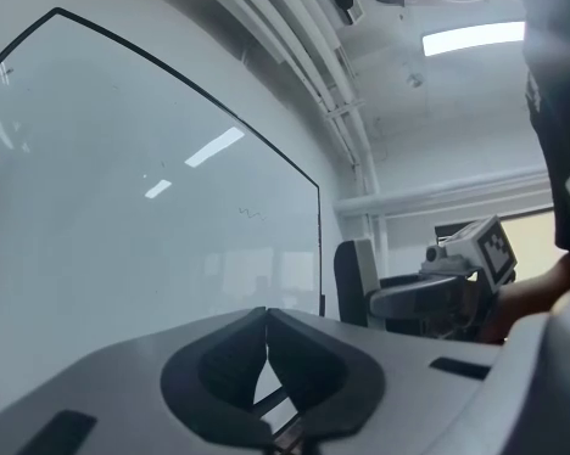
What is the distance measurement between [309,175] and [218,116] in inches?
55.82

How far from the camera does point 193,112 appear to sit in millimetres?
385

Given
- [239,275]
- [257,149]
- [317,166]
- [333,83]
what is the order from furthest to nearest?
[317,166]
[333,83]
[257,149]
[239,275]

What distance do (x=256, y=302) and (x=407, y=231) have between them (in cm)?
245.6

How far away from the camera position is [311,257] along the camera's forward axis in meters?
0.85

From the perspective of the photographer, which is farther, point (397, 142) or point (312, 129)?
point (397, 142)

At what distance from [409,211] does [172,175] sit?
2741mm

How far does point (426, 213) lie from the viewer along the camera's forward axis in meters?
2.17

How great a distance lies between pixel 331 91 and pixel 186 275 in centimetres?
194.8

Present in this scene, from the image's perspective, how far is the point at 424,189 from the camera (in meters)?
1.75

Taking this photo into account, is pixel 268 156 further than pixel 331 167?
No

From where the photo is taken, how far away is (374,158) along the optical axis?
2.51 meters

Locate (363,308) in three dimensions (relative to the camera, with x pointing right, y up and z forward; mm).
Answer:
(76, -78, 165)

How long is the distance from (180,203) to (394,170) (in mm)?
2748

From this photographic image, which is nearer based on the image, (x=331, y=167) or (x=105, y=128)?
(x=105, y=128)

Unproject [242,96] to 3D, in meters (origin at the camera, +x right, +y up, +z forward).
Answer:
(-0.269, 0.883, 1.047)

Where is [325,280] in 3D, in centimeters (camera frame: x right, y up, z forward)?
(42.7, -55.2, 188.1)

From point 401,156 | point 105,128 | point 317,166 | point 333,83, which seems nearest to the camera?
point 105,128

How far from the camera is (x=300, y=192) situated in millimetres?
828

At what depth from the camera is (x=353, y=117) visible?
1762 millimetres

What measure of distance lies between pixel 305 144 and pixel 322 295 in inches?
58.56

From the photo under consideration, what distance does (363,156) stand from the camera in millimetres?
2480

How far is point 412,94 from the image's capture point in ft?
6.14
